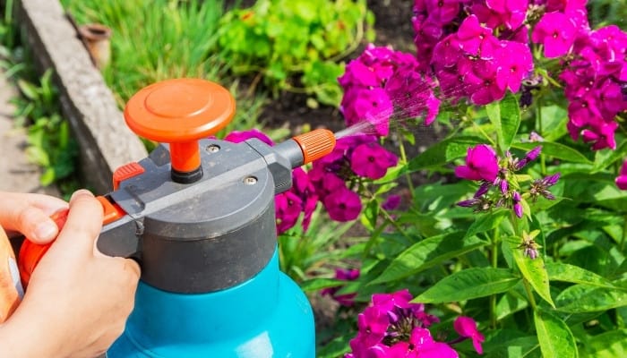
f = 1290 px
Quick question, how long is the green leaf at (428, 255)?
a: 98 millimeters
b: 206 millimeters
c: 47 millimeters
a
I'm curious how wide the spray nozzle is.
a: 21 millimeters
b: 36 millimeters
a
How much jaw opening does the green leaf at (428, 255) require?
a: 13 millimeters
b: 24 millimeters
b
